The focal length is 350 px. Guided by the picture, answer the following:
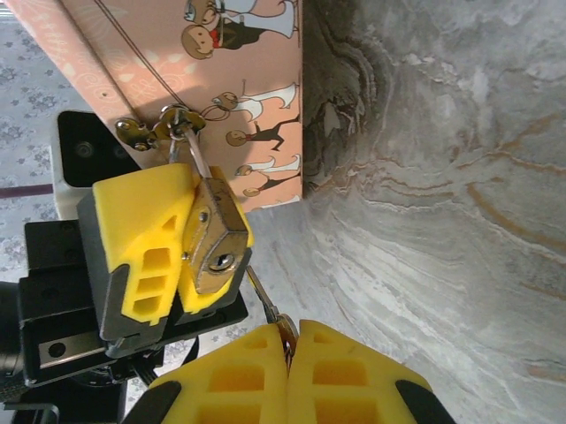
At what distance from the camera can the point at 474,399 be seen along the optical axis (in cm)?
10.7

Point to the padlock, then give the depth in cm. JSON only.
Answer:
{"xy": [215, 238], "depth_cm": 10.0}

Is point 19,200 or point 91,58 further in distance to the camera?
point 19,200

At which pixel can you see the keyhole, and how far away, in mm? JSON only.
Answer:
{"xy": [225, 261], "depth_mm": 105}

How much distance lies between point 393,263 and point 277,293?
279mm

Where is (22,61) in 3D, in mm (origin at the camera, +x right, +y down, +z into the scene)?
(-503, -288, 657)

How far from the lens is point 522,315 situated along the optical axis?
0.284 ft

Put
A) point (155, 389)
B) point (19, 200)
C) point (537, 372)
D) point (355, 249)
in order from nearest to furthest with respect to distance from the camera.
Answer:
point (155, 389) < point (537, 372) < point (355, 249) < point (19, 200)

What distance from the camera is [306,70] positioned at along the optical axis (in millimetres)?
217

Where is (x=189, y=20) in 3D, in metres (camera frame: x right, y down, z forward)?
(-0.030, -0.060, 0.108)

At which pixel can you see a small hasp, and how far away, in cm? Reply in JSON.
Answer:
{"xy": [141, 132], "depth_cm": 13.5}

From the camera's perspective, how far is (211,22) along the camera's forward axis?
0.363ft

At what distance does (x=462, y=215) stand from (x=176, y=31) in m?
0.106

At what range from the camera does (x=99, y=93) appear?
11.8 cm

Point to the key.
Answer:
[263,302]

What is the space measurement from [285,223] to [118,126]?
21.0 cm

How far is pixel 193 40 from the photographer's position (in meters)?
0.114

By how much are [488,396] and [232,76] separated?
0.444ft

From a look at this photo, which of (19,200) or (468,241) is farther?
(19,200)

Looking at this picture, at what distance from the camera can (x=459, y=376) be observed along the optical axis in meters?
0.113

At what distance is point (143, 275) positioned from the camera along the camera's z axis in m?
0.114
